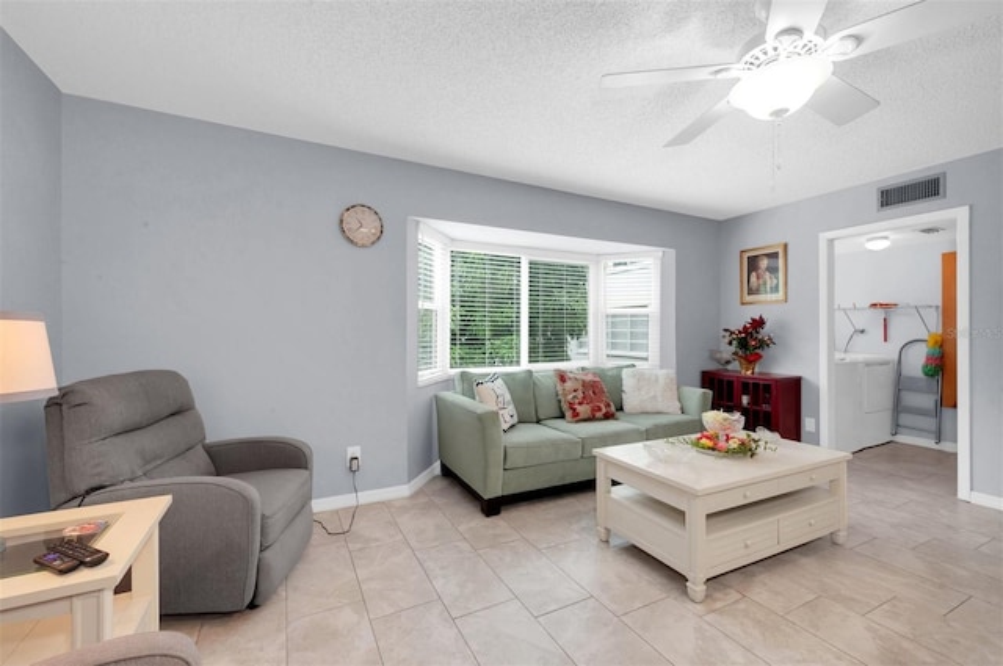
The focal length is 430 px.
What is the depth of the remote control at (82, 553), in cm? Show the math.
Edge pixels: (56, 542), (103, 562)
Physical size parallel to the image plane: about 13.6 cm
Size in pixels = sqrt((103 - 56)^2 + (562 - 542)^2) = 51 px
Distance = focal length * physical size / size in pixels = 430 * 13.6 / 51 = 114.7 cm
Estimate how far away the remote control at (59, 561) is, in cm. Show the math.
Edge pixels: (37, 556), (76, 569)
Physical size parallel to the image plane: about 10.6 cm
Size in pixels = sqrt((76 - 37)^2 + (569 - 556)^2) = 41 px
Distance = focal length * physical size / size in pixels = 430 * 10.6 / 41 = 111.2 cm
